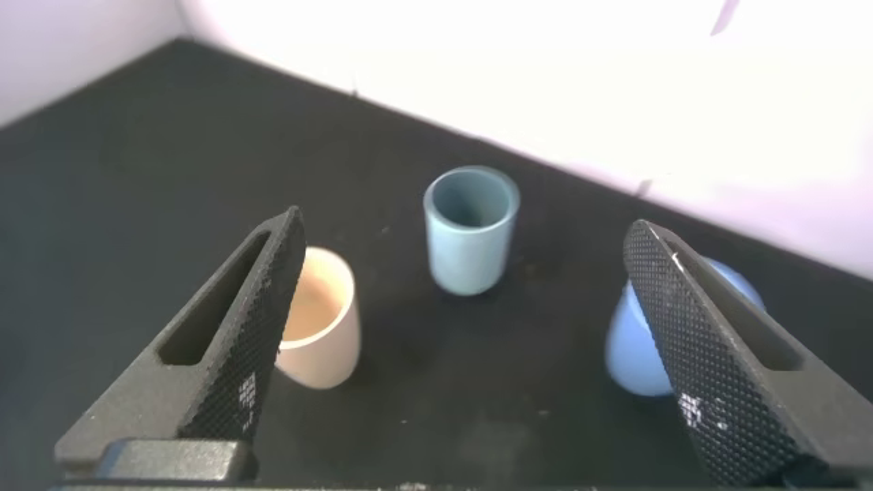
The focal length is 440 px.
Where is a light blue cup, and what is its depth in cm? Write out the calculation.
Position in the image: (471, 197)
Endpoints: (471, 167), (471, 293)
Span in the image = 293 - 167 = 126 px
Physical span: about 11.0 cm
Distance from the camera = focal length * physical span / span in the image = 440 * 11.0 / 126 = 38.4 cm
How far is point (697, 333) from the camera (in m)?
0.091
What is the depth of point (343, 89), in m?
0.619
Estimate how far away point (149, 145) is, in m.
0.554
